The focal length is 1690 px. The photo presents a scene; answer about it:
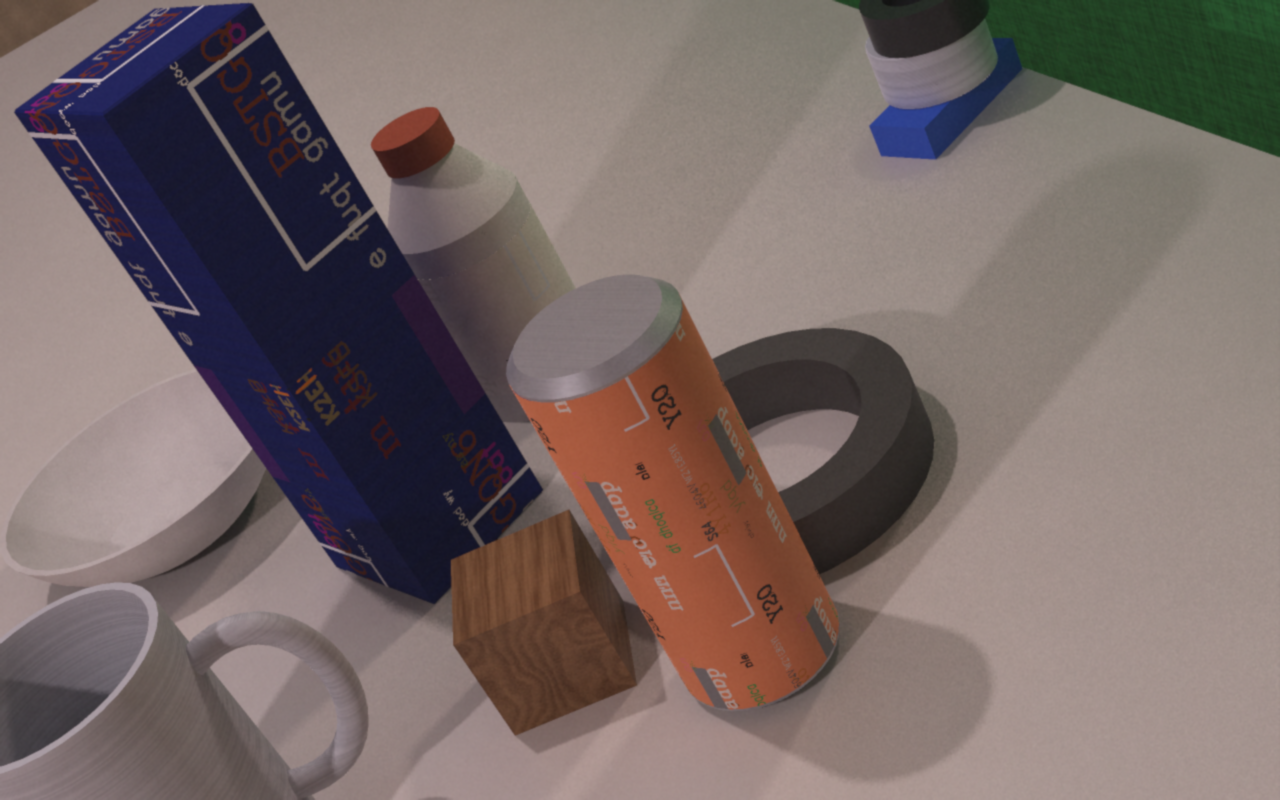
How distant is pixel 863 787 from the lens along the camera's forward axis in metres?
0.473

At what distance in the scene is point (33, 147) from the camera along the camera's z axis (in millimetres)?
1332

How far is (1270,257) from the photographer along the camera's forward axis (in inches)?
22.89

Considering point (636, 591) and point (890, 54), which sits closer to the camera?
point (636, 591)

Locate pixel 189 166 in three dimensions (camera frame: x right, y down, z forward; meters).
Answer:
(-0.143, -0.074, 0.535)

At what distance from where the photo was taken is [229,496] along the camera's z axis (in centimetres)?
69.8

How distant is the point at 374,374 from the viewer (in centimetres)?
59.4

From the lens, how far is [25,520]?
29.58 inches

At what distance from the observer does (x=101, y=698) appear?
54.3cm

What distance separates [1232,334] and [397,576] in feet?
1.012

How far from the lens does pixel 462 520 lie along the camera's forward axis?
63.0cm

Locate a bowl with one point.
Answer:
[134,490]

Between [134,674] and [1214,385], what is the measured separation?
1.128ft

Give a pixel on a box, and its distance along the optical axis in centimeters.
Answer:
(285,290), 56.5 centimeters

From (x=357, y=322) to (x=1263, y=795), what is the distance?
0.328m

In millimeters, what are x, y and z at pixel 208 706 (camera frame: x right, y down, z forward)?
(-128, 91, 501)

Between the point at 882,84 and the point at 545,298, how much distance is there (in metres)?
0.186

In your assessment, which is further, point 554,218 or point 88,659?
point 554,218

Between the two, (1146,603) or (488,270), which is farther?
(488,270)
